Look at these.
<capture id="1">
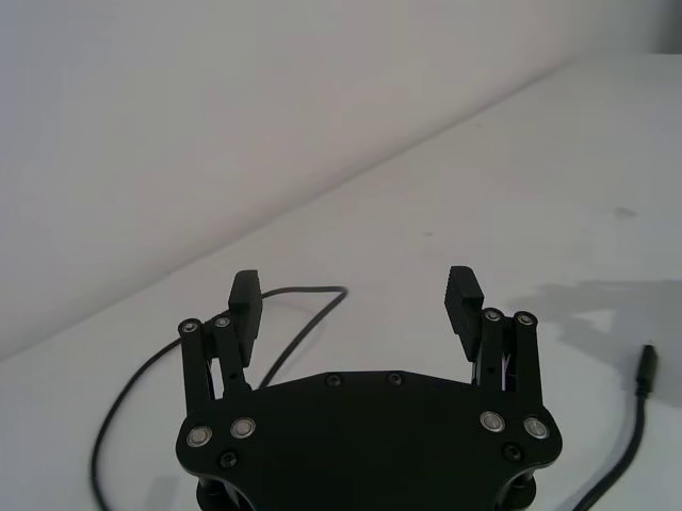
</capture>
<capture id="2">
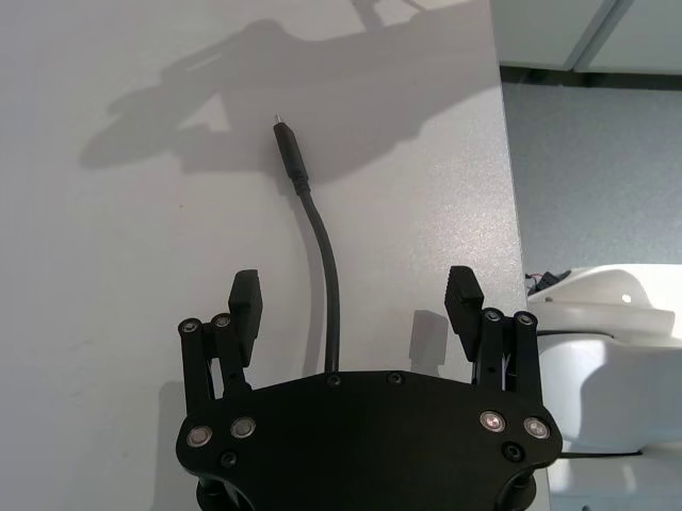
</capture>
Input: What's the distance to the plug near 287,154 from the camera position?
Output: 22.3 cm
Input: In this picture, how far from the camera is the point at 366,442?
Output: 10.1 cm
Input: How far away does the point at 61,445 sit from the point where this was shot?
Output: 17.3 cm
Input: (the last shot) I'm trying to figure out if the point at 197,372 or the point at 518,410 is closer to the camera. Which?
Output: the point at 518,410
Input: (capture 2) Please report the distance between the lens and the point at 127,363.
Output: 18.8 cm
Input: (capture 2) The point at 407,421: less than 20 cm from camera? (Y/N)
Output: Y
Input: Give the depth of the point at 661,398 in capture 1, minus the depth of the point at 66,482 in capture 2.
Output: 10.8 cm
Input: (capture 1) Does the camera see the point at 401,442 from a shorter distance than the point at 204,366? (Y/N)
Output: Y
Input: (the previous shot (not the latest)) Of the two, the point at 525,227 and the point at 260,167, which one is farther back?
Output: the point at 260,167
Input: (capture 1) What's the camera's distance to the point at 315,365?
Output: 35.1 cm
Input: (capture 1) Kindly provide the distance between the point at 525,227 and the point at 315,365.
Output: 26.8 cm
